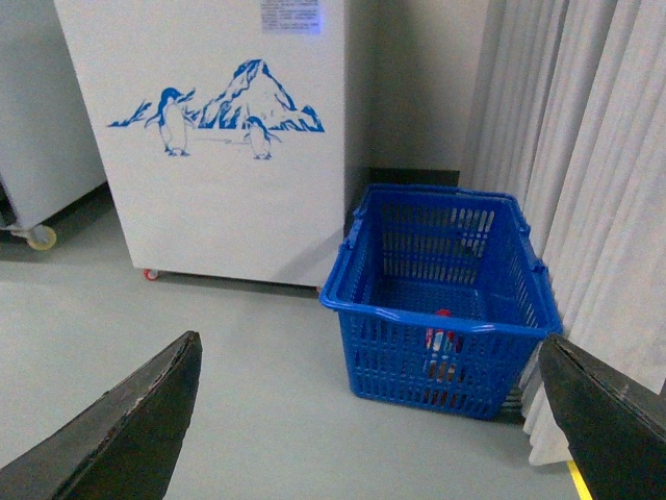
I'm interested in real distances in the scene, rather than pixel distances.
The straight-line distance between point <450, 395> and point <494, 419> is ten centimetres.
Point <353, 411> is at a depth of seventy-four centimetres.
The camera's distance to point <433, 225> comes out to ninety-three centimetres.
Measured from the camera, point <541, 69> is sixty-six centimetres away.
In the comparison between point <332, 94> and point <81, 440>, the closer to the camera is point <81, 440>.
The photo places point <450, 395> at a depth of seventy centimetres.
